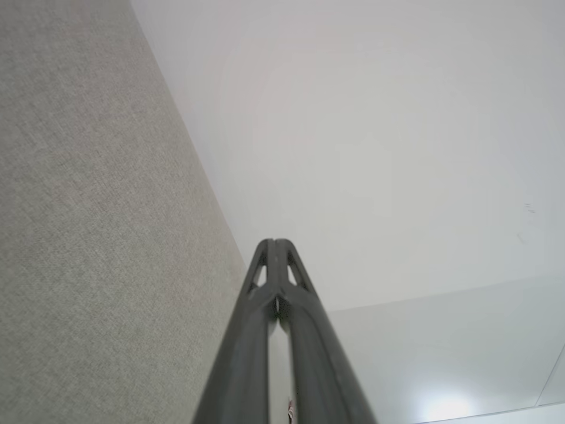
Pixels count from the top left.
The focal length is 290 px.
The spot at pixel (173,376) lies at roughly 23 centimeters from the camera.
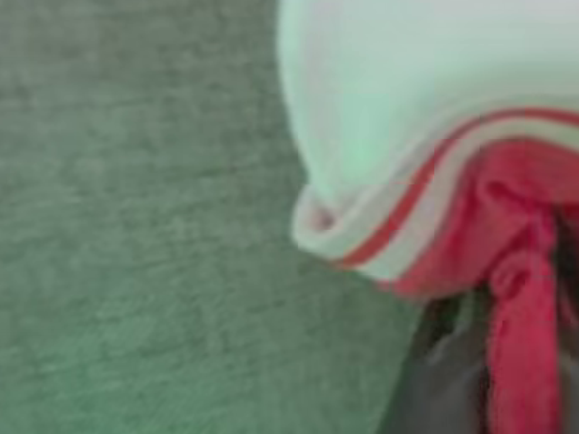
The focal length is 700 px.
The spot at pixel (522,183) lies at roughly 8 centimeters from the camera.
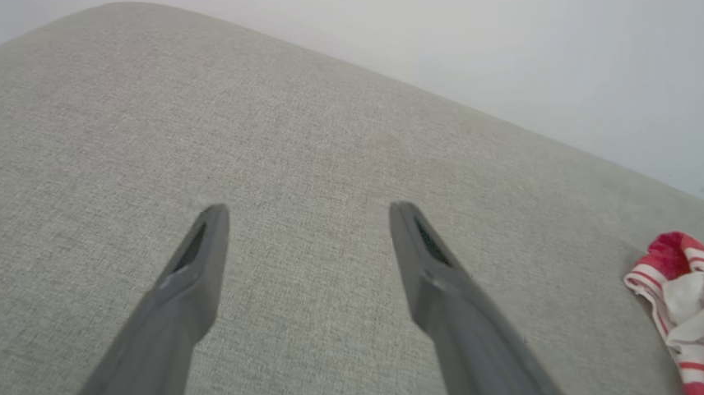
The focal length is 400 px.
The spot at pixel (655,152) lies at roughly 66 centimeters from the camera.
